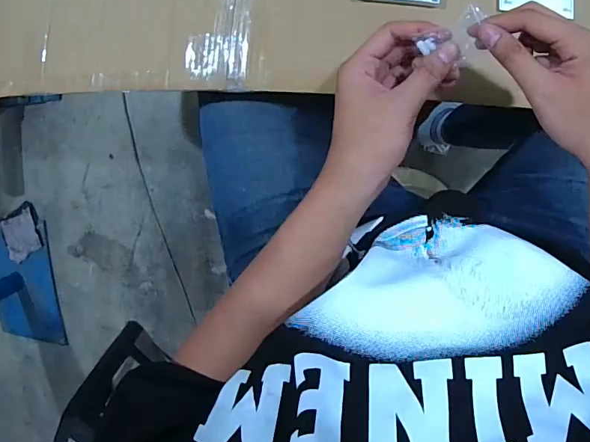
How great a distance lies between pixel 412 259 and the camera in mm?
348

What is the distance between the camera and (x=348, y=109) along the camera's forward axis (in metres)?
0.338

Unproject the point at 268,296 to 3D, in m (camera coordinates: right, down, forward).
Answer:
(-0.023, 0.059, 0.362)

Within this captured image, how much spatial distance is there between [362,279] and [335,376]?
0.074 m

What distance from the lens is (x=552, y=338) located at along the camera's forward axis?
0.290 meters

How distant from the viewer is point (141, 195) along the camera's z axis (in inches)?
50.98

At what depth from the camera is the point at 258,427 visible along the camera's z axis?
11.03 inches

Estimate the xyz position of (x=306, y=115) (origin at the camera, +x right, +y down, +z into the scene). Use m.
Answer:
(0.011, -0.121, 0.520)

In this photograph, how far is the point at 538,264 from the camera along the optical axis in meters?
0.321

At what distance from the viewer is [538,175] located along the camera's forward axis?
1.521 feet

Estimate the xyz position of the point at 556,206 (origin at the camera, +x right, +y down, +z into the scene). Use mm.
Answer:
(265, -12, 417)

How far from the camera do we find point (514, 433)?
0.242 metres

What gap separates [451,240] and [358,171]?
0.092m

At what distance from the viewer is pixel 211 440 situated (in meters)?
0.275
